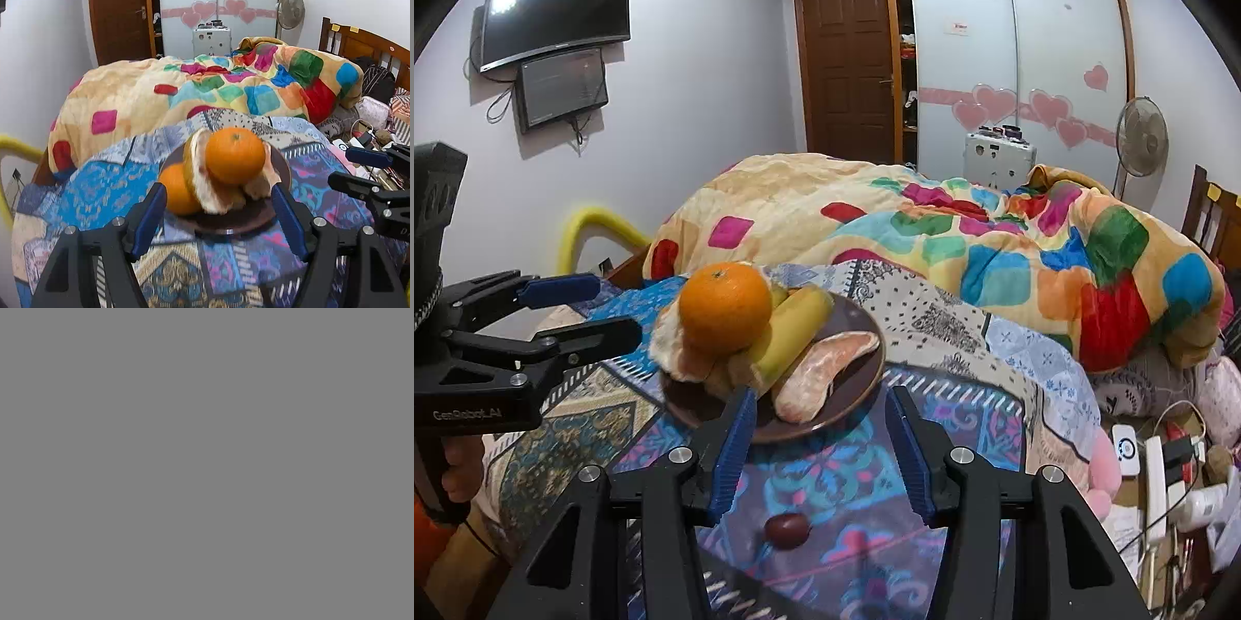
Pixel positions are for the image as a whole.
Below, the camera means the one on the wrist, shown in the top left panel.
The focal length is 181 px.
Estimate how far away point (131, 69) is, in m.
0.730
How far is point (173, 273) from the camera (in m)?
0.159
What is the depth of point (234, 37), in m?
1.821
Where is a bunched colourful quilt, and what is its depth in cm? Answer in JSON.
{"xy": [248, 87], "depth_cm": 58.8}
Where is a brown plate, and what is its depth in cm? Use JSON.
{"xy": [248, 222], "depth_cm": 19.6}
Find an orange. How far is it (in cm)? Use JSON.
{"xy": [235, 153], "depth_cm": 16.6}
